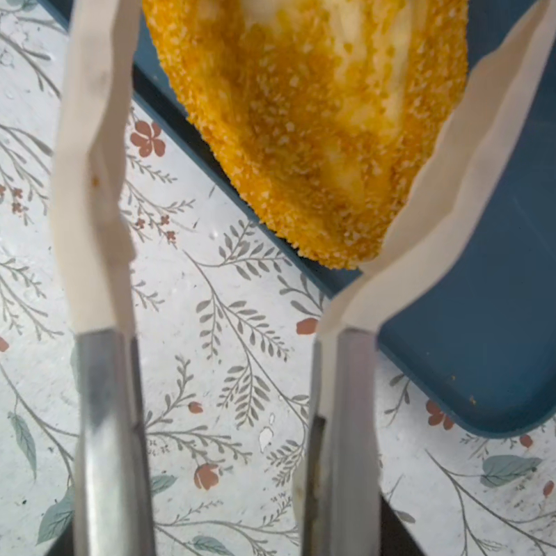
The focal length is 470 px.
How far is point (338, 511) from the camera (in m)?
0.065
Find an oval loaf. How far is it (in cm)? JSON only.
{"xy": [303, 47], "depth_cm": 13.6}
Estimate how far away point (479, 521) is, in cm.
23.8
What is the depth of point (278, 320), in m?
0.206
